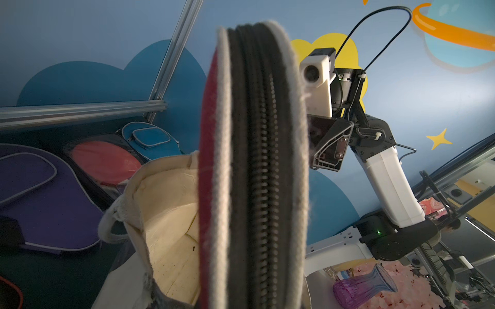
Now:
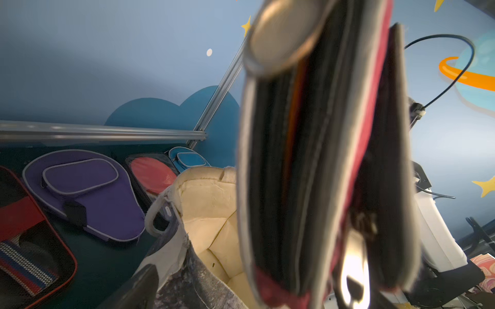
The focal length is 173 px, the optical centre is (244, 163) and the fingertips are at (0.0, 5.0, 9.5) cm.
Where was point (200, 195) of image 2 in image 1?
[166, 187]
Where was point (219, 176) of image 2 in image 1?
[187, 164]
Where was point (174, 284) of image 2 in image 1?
out of view
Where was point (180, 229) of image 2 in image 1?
[137, 258]
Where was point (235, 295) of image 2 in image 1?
out of view
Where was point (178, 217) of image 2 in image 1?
[134, 238]
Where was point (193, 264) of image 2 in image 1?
[161, 304]
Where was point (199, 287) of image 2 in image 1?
out of view
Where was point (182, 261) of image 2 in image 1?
[147, 302]
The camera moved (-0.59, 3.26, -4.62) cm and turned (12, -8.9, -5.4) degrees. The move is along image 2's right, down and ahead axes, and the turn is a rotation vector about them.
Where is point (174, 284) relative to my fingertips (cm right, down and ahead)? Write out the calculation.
Match in image 1: out of view, so can't triangulate
Depth: about 19.1 cm
Right of the camera: about -7.8 cm
Down from the camera: about 12.4 cm
From the fingertips = (right, down, depth) - fingertips = (-7.8, 12.4, 19.1) - (0.0, 5.0, 9.5) = (-7.8, 7.4, 9.6) cm
Between the fingers? no
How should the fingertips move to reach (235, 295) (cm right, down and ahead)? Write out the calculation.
Match in image 1: out of view, so can't triangulate
Depth: about 17.7 cm
Right of the camera: about -0.9 cm
Down from the camera: about 12.6 cm
From the fingertips = (right, down, depth) - fingertips = (-0.9, 12.6, 17.7) - (0.0, 5.0, 9.5) = (-0.9, 7.6, 8.2) cm
Between the fingers? no
